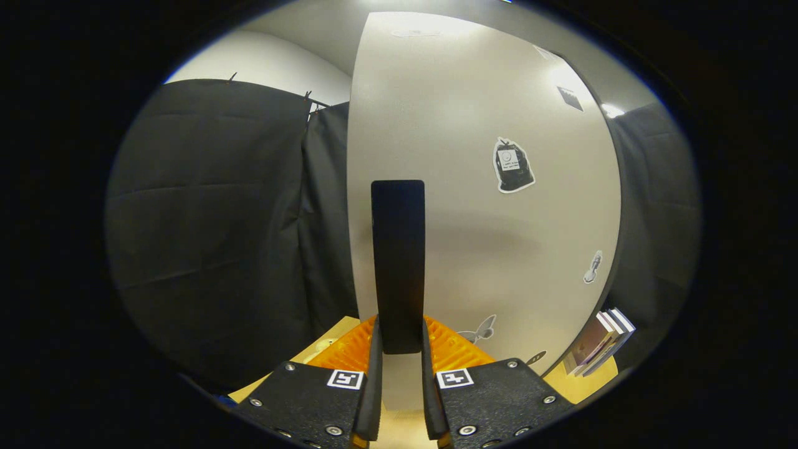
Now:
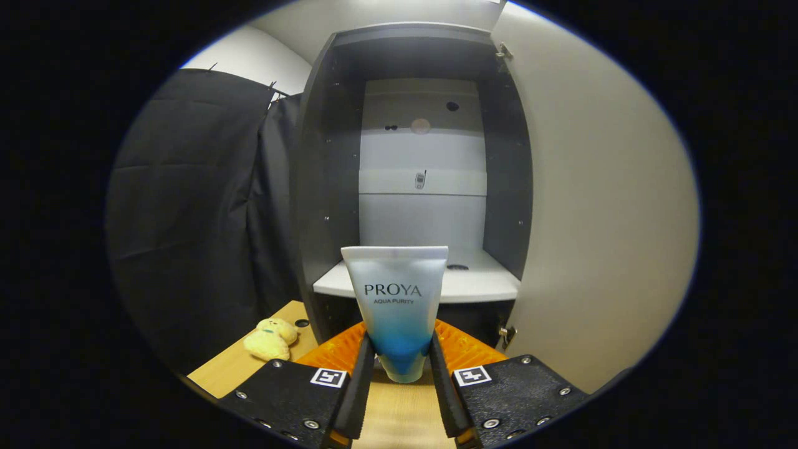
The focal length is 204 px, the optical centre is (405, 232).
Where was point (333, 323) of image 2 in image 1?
hidden
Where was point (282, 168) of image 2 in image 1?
[331, 187]
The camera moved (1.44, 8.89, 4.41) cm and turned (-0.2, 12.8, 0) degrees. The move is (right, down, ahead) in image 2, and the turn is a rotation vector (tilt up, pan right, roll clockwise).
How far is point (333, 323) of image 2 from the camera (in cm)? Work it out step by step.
Same point in image 1: hidden, so can't triangulate
Depth by eye ≈ 35.4 cm
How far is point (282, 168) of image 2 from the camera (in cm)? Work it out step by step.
Same point in image 1: (331, 187)
Lens distortion: too large to triangulate
Depth by eye ≈ 82.1 cm
